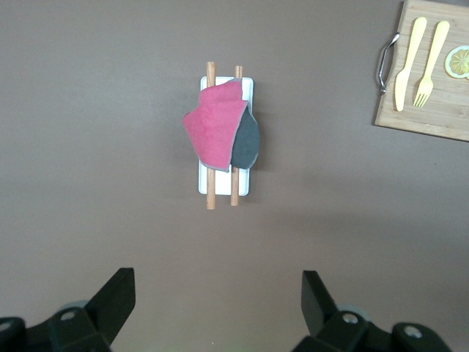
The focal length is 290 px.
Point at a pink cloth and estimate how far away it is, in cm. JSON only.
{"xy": [212, 125], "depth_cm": 45.9}
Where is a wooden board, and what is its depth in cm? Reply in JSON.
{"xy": [443, 117], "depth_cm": 56.5}
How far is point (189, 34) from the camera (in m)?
0.57
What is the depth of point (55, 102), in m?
0.59
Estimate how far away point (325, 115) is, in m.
0.58
